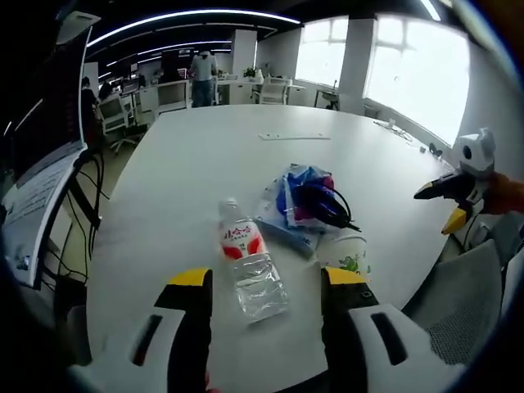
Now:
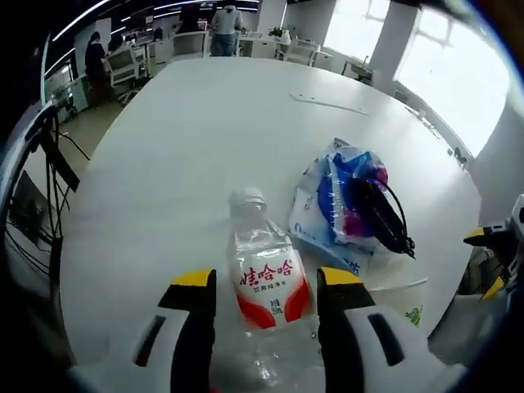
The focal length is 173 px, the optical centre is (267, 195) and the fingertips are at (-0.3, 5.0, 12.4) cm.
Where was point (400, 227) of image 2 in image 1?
[343, 212]
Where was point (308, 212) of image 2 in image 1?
[268, 211]
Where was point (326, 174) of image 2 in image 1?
[282, 188]
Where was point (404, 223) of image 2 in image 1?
[348, 209]
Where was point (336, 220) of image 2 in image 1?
[288, 213]
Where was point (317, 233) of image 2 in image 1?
[275, 223]
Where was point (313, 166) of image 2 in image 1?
[272, 184]
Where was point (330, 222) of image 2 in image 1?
[284, 215]
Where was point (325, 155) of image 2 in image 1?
[282, 176]
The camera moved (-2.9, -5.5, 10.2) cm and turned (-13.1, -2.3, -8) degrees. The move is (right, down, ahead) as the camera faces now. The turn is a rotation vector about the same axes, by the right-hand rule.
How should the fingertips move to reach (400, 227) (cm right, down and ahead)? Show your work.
Same point in image 1: (343, 212)
Lens distortion: too large to triangulate
Estimated depth ≈ 17.1 cm
Right of the camera ≈ 17.2 cm
Down from the camera ≈ 4.1 cm
Offset = (right, down, depth) − fingertips = (17.2, 4.1, 17.1) − (-0.3, 5.0, 12.4) = (17.5, -0.9, 4.7) cm
Between the fingers? no
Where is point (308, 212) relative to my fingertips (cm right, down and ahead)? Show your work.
Same point in image 1: (268, 211)
Lens distortion: small
With the camera's turn undone = (268, 211) rotated by (13.1, 2.3, 8) degrees = (276, 172)
Shift in y = 172 − 212 = -40 px
Pixels from centre = 172 − 195 = -23 px
Depth = (focal length × move down − pixels from centre × move ahead) / shift = (173 × (-5.5) − (-23) × 10.2) / (-40) = (-951.5 − (-234.6)) / (-40) = -716.9 / (-40) = 17.9 cm
Right of the camera = (x − centre x) × depth / focal length = (308 − 267) × 17.9 / 173 = 4.2 cm
Down from the camera = (y − centre y) × depth / focal length = (212 − 195) × 17.9 / 173 = 1.8 cm
Offset = (right, down, depth) − fingertips = (4.2, 1.8, 17.9) − (-0.3, 5.0, 12.4) = (4.5, -3.2, 5.5) cm
Between the fingers? no
